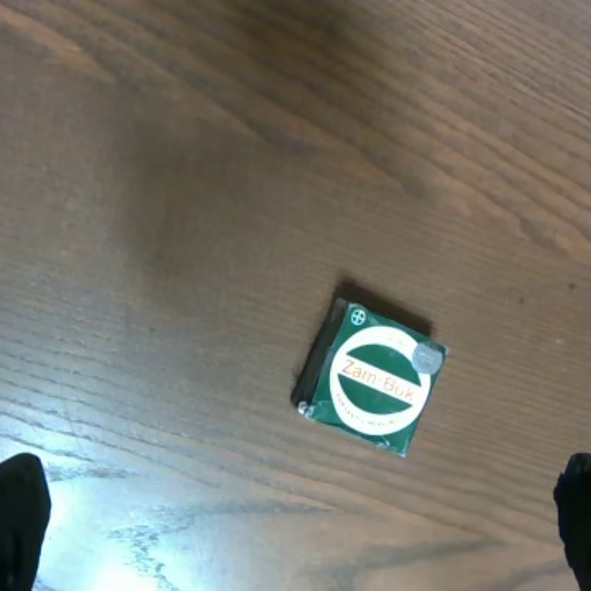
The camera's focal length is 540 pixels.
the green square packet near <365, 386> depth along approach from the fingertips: 0.150 m
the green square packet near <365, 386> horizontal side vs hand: Right
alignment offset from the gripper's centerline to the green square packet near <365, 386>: Right 0.034 m, then down 0.086 m
